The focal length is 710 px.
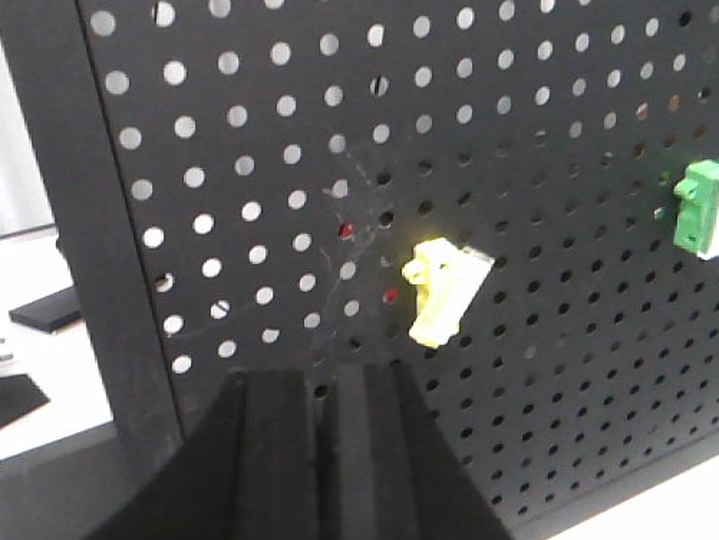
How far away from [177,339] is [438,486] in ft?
0.526

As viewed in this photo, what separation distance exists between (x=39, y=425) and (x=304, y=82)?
34.5 centimetres

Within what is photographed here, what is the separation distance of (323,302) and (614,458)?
200 mm

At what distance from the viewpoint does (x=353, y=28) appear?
0.214m

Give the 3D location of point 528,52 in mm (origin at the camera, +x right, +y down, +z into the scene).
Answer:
(58, -74, 244)

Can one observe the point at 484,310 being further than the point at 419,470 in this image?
Yes

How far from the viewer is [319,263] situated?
24.3 centimetres

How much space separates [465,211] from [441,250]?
0.059ft

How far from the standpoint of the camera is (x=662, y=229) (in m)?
0.310

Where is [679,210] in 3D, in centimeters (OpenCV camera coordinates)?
(13.4, -2.5, 30.8)

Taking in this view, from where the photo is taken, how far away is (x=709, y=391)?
381 millimetres

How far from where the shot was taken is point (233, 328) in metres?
0.239

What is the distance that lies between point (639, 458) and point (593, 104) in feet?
0.662

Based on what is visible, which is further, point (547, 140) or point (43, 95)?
point (547, 140)

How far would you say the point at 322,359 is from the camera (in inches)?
10.27

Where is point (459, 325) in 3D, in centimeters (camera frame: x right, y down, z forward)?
(3.9, 2.2, 28.3)

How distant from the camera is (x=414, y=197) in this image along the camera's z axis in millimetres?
248

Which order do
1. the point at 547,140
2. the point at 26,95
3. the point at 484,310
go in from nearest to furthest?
1. the point at 26,95
2. the point at 547,140
3. the point at 484,310

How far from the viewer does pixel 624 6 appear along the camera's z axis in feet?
0.834

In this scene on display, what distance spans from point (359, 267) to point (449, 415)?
0.088m

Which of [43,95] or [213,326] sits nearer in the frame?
[43,95]

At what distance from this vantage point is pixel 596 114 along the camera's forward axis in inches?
10.54

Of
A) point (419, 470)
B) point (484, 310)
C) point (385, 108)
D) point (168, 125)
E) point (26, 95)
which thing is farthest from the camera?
point (484, 310)
